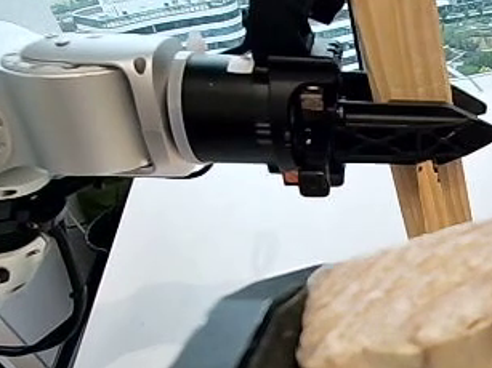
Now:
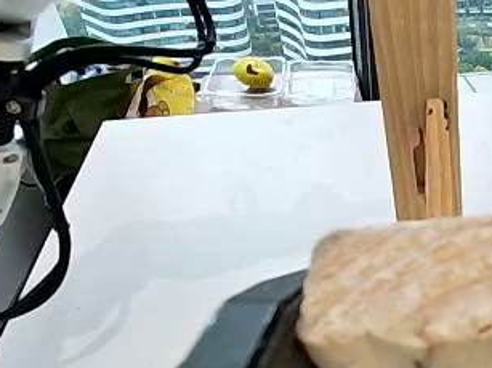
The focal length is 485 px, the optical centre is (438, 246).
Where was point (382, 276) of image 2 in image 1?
moved
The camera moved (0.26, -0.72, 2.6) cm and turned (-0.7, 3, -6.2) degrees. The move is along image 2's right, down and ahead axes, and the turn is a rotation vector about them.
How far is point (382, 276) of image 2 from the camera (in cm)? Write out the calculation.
In image 1: it moved, so can't triangulate
Estimated depth ≈ 7.9 cm
